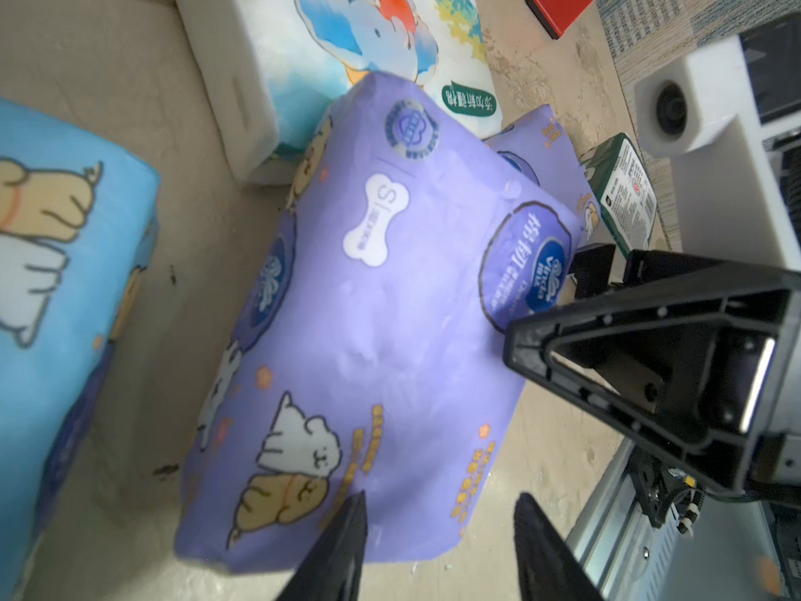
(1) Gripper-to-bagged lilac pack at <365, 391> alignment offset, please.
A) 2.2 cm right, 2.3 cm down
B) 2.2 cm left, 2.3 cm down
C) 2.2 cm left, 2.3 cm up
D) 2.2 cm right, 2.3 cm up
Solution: C
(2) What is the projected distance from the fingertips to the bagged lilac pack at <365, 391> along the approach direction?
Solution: 0.9 cm
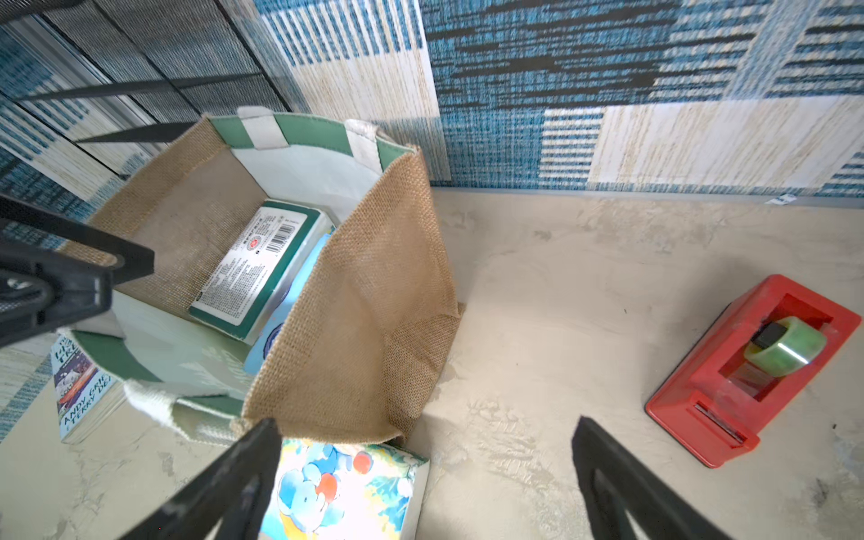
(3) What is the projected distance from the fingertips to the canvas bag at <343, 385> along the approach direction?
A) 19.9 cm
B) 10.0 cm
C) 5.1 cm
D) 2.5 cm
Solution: B
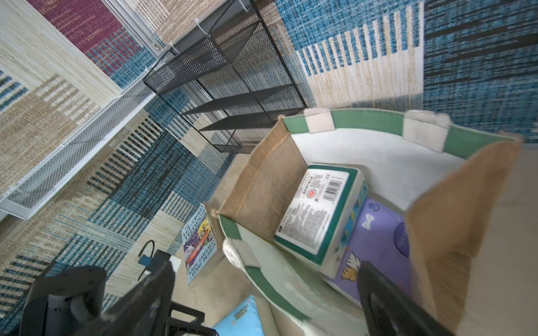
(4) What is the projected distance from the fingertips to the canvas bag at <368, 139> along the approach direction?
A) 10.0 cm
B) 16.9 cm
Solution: B
